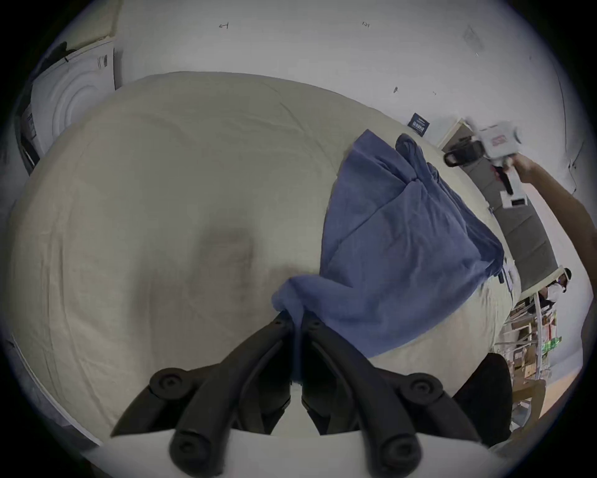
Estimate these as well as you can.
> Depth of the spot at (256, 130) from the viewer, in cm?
23.8 centimeters
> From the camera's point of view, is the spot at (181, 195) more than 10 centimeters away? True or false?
True
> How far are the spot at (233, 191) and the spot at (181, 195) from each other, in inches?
2.2 inches
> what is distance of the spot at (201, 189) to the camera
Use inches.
6.2 inches
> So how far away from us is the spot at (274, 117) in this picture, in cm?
28.4 centimeters
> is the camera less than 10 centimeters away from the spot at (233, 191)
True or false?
False
